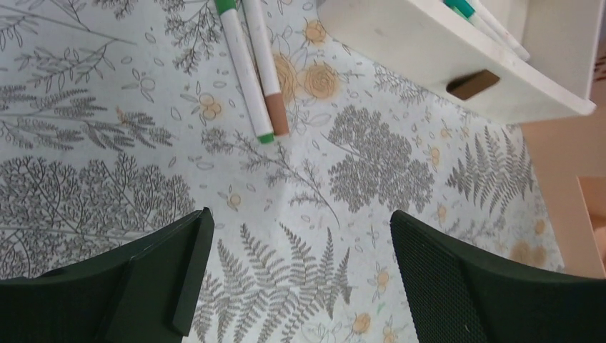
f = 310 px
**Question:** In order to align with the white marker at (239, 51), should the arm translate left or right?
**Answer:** left

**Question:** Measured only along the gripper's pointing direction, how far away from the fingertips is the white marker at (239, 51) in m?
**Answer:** 0.115 m

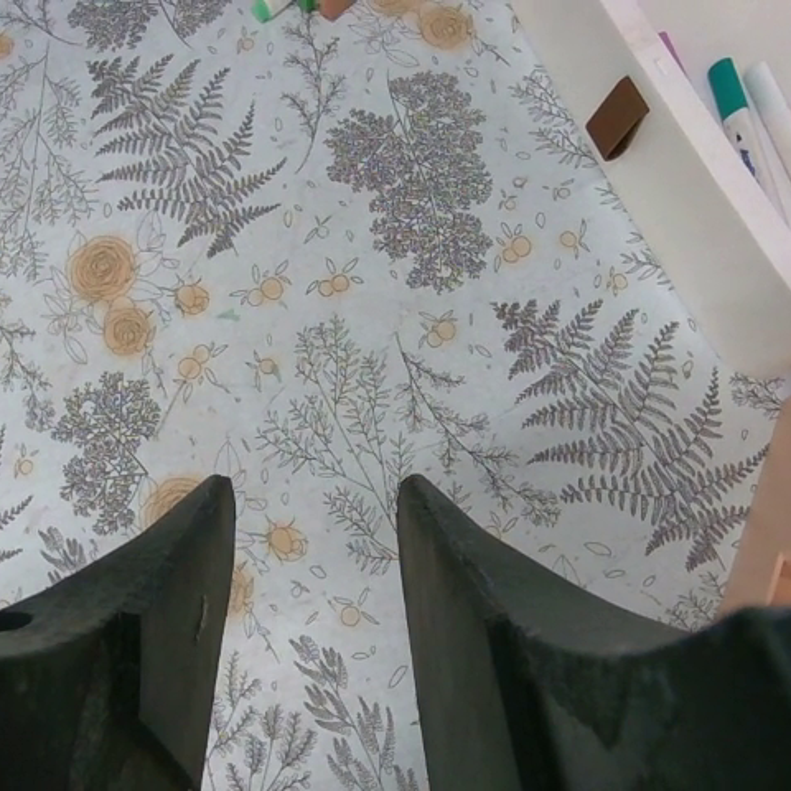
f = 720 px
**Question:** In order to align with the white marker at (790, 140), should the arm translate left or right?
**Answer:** right

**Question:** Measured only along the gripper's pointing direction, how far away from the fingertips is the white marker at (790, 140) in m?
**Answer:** 0.237 m

